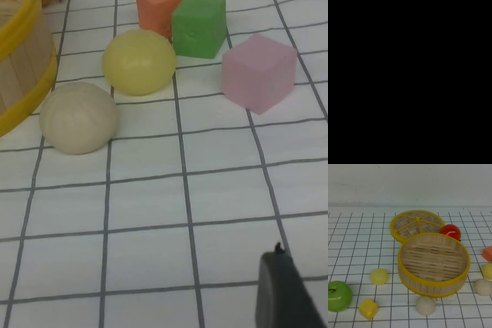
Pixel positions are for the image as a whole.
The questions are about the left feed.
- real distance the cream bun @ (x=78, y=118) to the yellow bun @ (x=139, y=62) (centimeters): 6.8
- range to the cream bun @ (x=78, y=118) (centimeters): 32.1
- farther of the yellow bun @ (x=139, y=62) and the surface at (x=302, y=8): surface at (x=302, y=8)
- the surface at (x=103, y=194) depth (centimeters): 30.1
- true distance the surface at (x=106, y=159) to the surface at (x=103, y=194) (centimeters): 3.4
